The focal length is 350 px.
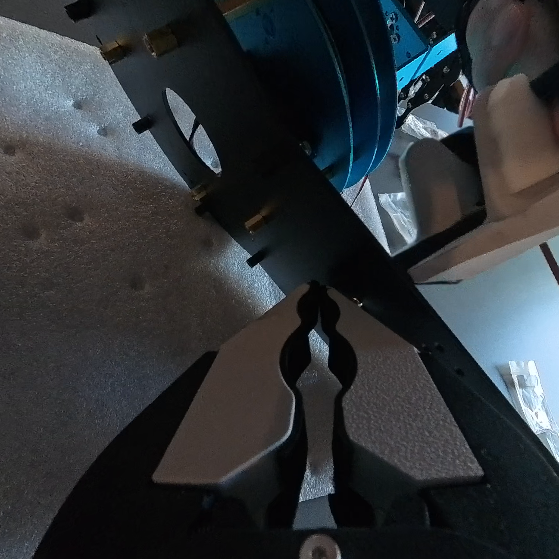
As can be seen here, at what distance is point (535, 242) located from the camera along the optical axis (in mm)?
119

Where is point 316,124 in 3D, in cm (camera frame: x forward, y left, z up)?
(16.0, -1.7, 6.6)

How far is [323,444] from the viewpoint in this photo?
0.192 metres

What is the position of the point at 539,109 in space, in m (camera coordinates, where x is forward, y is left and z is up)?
(0.125, -0.097, 0.062)

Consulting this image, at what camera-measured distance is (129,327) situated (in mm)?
192

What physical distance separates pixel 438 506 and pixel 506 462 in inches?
0.69

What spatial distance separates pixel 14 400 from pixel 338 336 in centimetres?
14.9

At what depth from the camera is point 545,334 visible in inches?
12.59

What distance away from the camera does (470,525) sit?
0.049m

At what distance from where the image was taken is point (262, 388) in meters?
0.083

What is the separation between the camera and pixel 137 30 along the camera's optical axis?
144 millimetres

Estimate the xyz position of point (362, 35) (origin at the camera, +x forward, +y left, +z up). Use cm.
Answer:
(13.6, -3.2, 8.8)

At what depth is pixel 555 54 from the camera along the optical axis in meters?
0.145

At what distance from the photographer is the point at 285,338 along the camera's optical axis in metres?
0.099

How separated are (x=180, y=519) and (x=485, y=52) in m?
0.205

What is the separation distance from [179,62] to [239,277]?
12.2 centimetres
